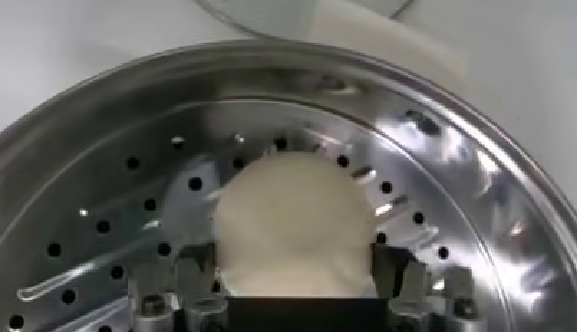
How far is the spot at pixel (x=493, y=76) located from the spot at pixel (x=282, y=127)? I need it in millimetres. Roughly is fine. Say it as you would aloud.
two hundred seventy millimetres
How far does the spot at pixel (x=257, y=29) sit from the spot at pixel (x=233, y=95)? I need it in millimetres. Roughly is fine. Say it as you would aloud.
one hundred sixty-three millimetres
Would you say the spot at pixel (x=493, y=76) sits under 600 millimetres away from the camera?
yes
